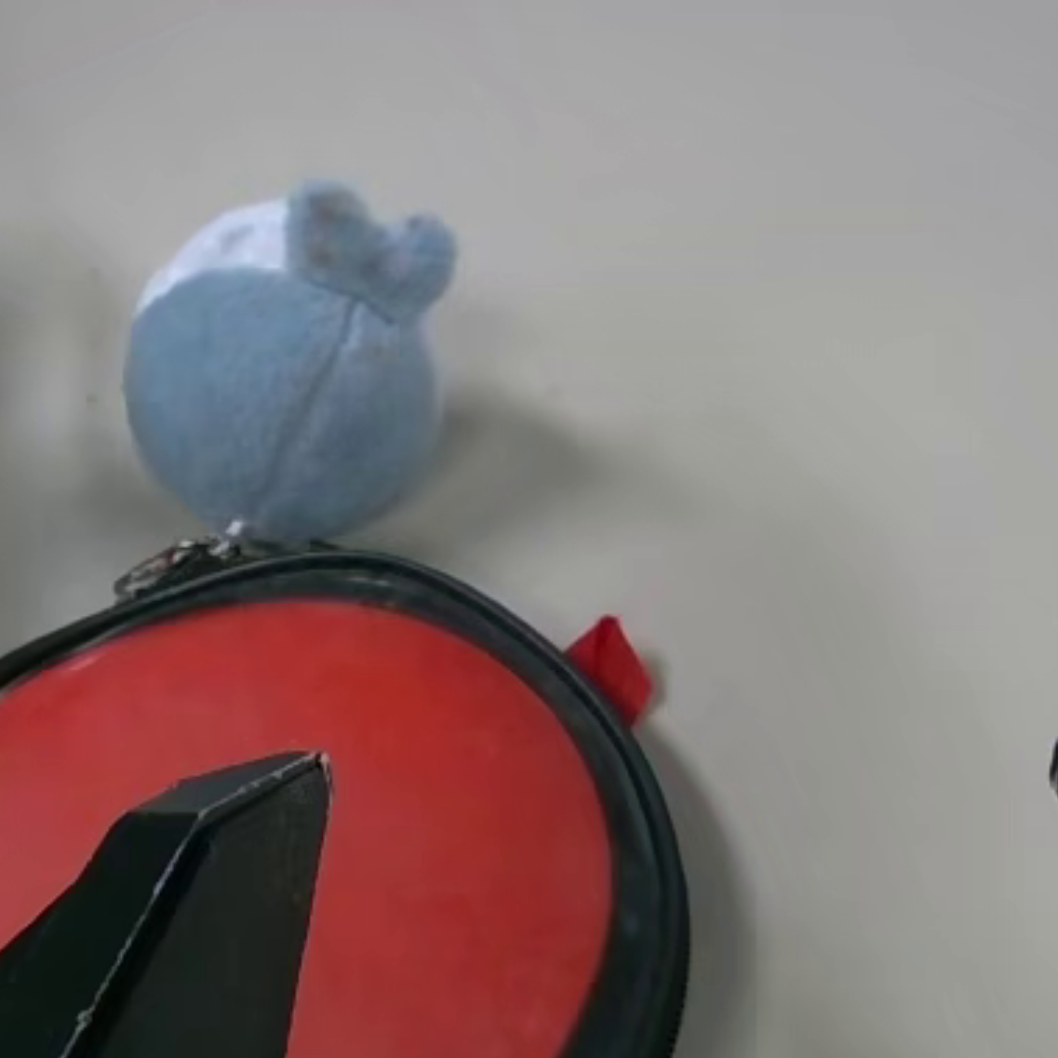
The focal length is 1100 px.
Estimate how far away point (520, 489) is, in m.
0.295
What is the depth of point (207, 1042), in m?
0.072
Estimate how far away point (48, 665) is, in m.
0.249
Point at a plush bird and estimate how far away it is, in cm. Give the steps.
Location: (277, 361)
Opposite edges: (264, 539), (303, 187)
Size in the image = √((303 − 264)² + (539 − 187)²) = 354 px
Actual size ≈ 8.4 cm
Depth = focal length × actual size ÷ size in the image = 1100 × 8.4 ÷ 354 = 26.1 cm
